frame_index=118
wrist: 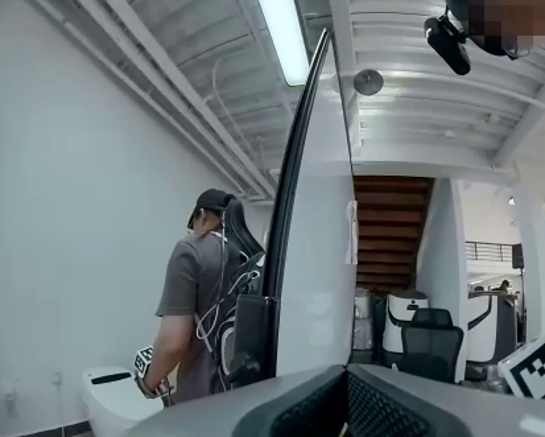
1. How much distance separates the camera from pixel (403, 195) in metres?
Pixel (403, 195) sits about 2.26m away.
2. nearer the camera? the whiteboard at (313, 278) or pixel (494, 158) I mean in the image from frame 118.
The whiteboard at (313, 278) is closer.
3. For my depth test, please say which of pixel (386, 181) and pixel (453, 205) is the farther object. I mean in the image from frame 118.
I'd go with pixel (386, 181).
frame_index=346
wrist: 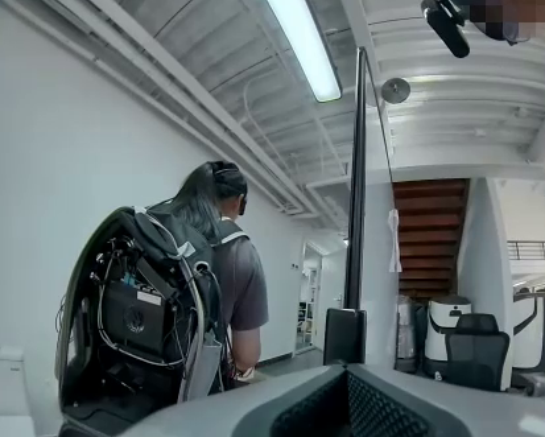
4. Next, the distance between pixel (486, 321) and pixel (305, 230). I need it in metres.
Roughly 3.08m.
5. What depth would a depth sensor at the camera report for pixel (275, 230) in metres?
Estimated at 3.00m.
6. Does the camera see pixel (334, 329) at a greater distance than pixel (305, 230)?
no
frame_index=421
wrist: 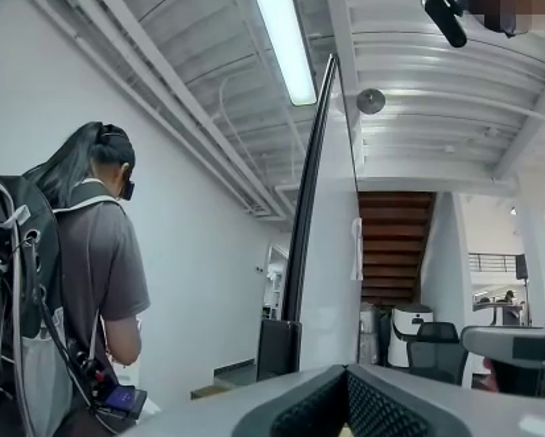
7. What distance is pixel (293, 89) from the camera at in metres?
The depth is 1.34m.
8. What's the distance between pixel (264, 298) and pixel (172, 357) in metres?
I'd say 1.88m.
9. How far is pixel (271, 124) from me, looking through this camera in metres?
Looks like 2.13m.
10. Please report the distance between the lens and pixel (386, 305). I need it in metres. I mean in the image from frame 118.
About 2.22m from the camera.
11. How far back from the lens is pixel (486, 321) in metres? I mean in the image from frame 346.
The camera is 0.77m from pixel (486, 321).
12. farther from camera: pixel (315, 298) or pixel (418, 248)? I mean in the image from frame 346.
Looks like pixel (315, 298).
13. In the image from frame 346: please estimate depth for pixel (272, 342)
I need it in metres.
Roughly 2.48m.
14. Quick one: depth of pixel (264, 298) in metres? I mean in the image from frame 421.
Around 3.33m.
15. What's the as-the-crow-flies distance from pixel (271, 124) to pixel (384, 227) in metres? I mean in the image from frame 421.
Estimated: 1.93m.
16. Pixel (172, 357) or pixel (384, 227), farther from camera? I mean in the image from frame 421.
Pixel (384, 227) is farther.
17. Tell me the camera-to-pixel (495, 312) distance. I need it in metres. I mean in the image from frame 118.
Around 1.05m.
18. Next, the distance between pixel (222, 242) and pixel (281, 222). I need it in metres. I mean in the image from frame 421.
Just about 1.26m.
